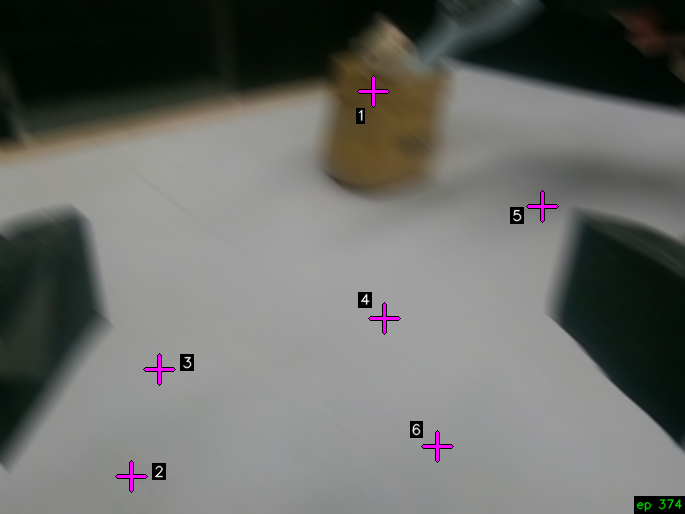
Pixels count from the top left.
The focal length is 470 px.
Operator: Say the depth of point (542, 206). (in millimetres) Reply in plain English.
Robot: The camera sees point (542, 206) at a depth of 441mm.
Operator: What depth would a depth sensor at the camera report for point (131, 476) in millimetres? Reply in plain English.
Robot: The camera depth at point (131, 476) is 191mm.
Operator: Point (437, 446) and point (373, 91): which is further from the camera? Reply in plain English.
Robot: Of point (437, 446) and point (373, 91), the one farther from the camera is point (373, 91).
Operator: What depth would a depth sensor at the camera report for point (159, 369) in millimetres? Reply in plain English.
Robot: From where the picture was taken, point (159, 369) is about 249mm away.
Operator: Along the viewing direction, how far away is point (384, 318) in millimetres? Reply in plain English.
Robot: Measured from the camera, point (384, 318) is 299mm away.
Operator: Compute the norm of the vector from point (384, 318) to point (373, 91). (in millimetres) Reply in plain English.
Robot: Between point (384, 318) and point (373, 91), the distance is 209mm.
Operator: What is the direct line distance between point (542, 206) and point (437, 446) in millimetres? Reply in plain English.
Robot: The direct distance between point (542, 206) and point (437, 446) works out to 290mm.
